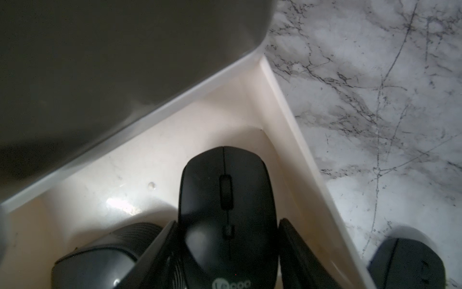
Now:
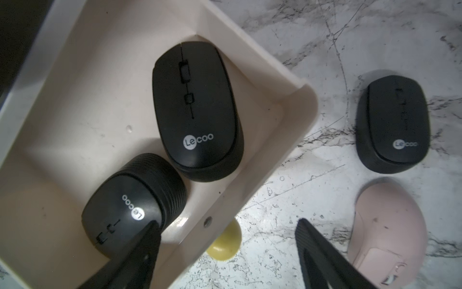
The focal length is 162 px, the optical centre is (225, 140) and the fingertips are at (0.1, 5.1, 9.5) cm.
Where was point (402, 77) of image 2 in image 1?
[430, 250]
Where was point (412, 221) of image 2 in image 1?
out of view
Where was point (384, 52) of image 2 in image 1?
[421, 212]
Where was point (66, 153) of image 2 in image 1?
[73, 177]
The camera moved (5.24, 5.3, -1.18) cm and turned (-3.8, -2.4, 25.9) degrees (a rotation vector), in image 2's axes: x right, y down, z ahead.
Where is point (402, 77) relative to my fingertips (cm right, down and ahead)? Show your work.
Match in image 1: (430, 250)
Lens distortion: small
Corrected for the turn = (430, 250) rotated by (3.8, 2.4, -25.9) degrees = (470, 138)
Shift in x = 470 - 402 = 68 px
Pixels from centre = 470 - 225 = 245 px
Depth = (focal length * move right - pixels from centre * move ahead) / shift = (162 * 5.24 - 245 * (-1.18)) / 68 = (848.88 - (-289.1)) / 68 = 1137.98 / 68 = 16.7 cm
Right of the camera: about 18.4 cm
Down from the camera: about -6.1 cm
Offset = (right, down, depth) - fingertips = (18.4, -6.1, 16.7) - (0.1, 5.1, 9.5) = (18.3, -11.2, 7.2) cm
Would the fingertips close on that exact spot? no
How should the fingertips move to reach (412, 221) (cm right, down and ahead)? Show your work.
Match in image 1: out of view, so can't triangulate
Estimated depth: about 16.3 cm
Right of the camera: about 18.8 cm
Down from the camera: about 7.6 cm
Offset = (right, down, depth) - fingertips = (18.8, 7.6, 16.3) - (0.1, 5.1, 9.5) = (18.7, 2.5, 6.8) cm
Would the fingertips close on that exact spot? no
